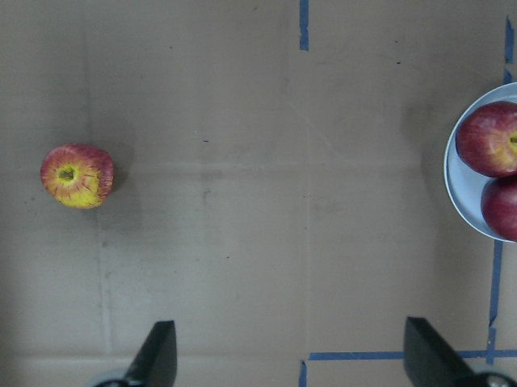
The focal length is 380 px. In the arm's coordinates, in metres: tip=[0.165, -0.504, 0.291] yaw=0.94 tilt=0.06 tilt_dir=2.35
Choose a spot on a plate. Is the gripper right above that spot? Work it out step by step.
Plate: pixel (465, 185)
Where the gripper would land: (270, 231)
Error right in the picture ≈ 0.227 m
Error up in the picture ≈ 0.050 m
Picture right, in the arm's axes = (cos(yaw), sin(yaw)) = (cos(0.94), sin(0.94)) = (0.590, 0.808)
Picture up, in the arm's axes = (-sin(yaw), cos(yaw)) = (-0.808, 0.590)
Move = error right × picture right + error up × picture up = 0.227 × (0.590, 0.808) + 0.050 × (-0.808, 0.590) = (0.094, 0.213) m
New position = tip + move = (0.165, -0.504) + (0.094, 0.213) = (0.259, -0.291) m
Length of the move = √(0.094² + 0.213²) = 0.233 m
Lined up (within 0.02 m)? 0.233 ≥ 0.02, so no
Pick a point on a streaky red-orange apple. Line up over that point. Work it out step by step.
Streaky red-orange apple: pixel (76, 173)
Where the gripper would land: (270, 231)
Error right in the picture ≈ -0.196 m
Error up in the picture ≈ 0.073 m
Picture right, in the arm's axes = (cos(yaw), sin(yaw)) = (cos(0.94), sin(0.94)) = (0.590, 0.808)
Picture up, in the arm's axes = (-sin(yaw), cos(yaw)) = (-0.808, 0.590)
Move = error right × picture right + error up × picture up = -0.196 × (0.590, 0.808) + 0.073 × (-0.808, 0.590) = (-0.175, -0.115) m
New position = tip + move = (0.165, -0.504) + (-0.175, -0.115) = (-0.010, -0.619) m
Length of the move = √((-0.175)² + (-0.115)²) = 0.209 m
Lined up to begin with (within 0.02 m)? 0.209 ≥ 0.02, so no
